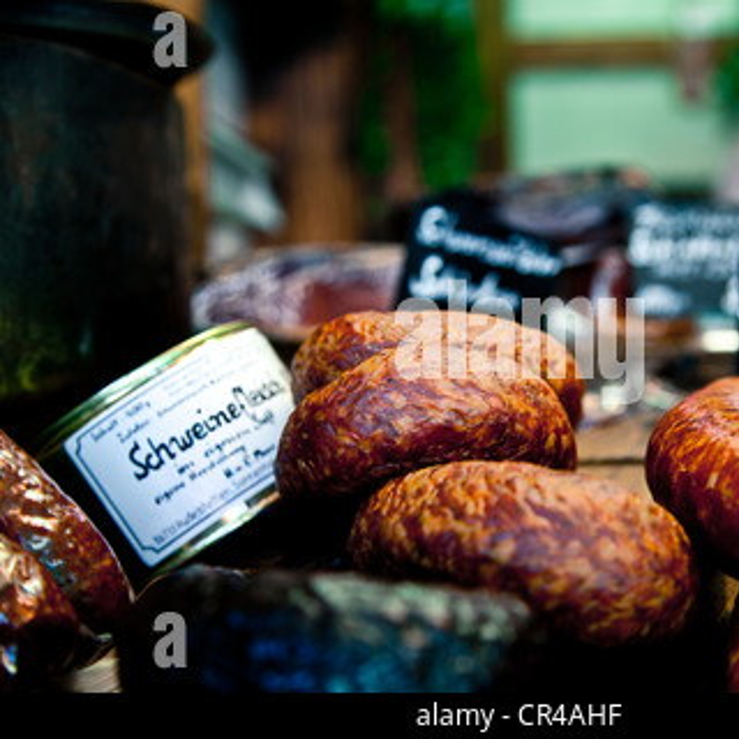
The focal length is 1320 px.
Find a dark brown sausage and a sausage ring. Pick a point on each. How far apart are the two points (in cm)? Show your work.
Dark brown sausage: at (534, 546), depth ≈ 42.3 cm
Sausage ring: at (416, 426), depth ≈ 47.0 cm
Gap across the image ≈ 5.5 cm
Depth gap = 47.0 − 42.3 = 4.7 cm
Straight-line distance = √(gap across the image² + depth gap²) = √(5.5² + 4.7²) = 7.2 cm
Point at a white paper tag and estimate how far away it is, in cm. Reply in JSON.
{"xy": [188, 444], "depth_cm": 53.6}
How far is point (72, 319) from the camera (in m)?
0.583
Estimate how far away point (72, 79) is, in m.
0.580
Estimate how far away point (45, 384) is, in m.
0.577
